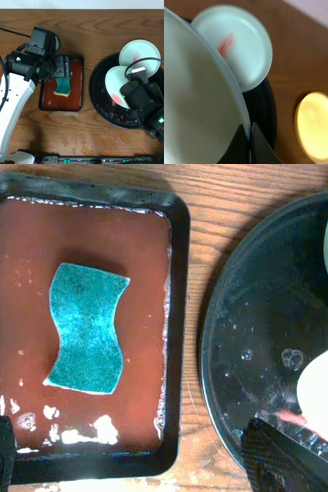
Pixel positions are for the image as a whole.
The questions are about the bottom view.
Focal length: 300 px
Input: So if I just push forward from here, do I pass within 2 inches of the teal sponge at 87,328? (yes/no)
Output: No.
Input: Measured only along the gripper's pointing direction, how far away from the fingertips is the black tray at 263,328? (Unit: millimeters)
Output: 228
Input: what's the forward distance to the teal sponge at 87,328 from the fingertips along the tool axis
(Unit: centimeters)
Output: 19.4
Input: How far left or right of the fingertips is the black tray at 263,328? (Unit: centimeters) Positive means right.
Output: 15.1
